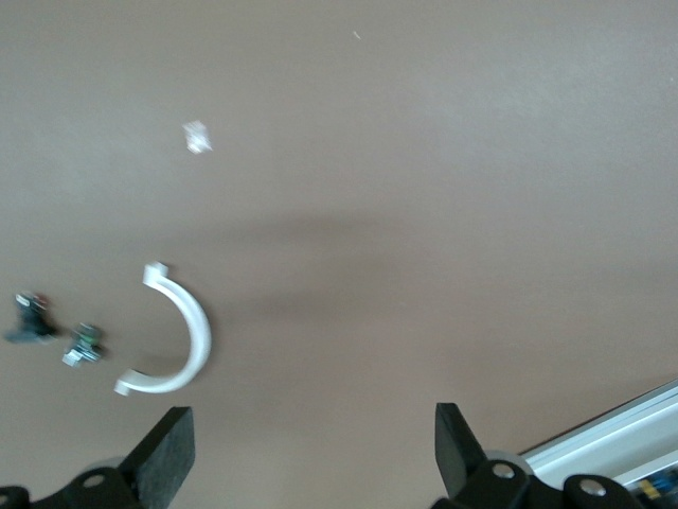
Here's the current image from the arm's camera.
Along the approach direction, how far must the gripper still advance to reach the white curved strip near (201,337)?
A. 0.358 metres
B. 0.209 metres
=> A
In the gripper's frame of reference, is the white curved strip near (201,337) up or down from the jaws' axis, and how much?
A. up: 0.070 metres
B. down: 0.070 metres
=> B
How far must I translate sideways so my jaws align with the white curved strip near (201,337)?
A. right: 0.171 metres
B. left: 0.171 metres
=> B
